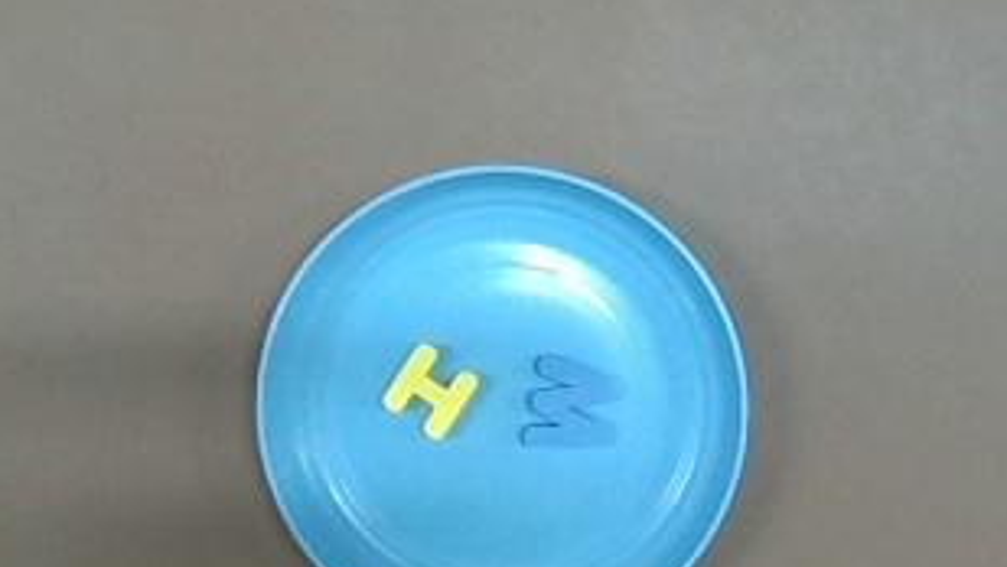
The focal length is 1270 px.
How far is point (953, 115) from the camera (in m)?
0.513
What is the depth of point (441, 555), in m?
0.526
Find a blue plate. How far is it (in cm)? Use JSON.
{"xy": [506, 376], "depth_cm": 52.2}
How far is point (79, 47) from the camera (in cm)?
52.6
